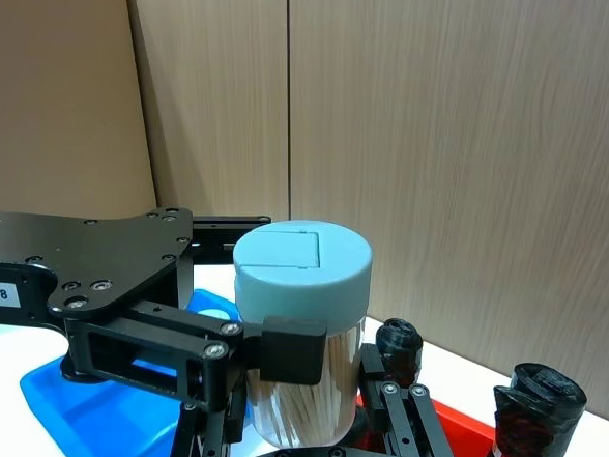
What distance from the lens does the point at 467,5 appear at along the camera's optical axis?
0.430 meters

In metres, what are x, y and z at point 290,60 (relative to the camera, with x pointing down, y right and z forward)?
(-0.239, -0.020, 0.584)

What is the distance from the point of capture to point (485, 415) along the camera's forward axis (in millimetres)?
471

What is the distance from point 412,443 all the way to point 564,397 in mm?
227

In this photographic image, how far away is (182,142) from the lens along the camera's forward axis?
31.24 inches

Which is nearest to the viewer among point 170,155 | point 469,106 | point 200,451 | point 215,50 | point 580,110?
point 200,451

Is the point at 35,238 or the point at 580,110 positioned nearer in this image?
the point at 35,238

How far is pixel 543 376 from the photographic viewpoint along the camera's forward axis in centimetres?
30.1

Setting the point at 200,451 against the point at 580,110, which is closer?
the point at 200,451

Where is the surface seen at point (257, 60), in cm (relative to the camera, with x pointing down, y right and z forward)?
(-25.4, -7.2, 61.9)

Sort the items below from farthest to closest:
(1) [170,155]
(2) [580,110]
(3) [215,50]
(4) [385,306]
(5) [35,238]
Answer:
(1) [170,155] > (3) [215,50] > (4) [385,306] > (2) [580,110] > (5) [35,238]

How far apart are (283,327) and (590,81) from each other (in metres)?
0.419

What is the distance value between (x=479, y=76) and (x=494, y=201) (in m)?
0.139

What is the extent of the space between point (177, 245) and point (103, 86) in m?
0.732

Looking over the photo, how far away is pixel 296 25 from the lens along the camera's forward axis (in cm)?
55.9

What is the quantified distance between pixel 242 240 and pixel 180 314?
0.110ft

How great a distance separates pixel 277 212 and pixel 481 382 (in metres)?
0.394

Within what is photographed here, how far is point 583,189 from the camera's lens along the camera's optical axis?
414 millimetres

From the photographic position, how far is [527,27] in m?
0.403

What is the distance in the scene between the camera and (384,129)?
0.530 m

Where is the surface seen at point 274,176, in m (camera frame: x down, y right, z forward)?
(-0.085, -0.049, 0.673)

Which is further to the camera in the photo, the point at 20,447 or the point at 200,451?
the point at 20,447

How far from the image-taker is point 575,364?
0.471 m
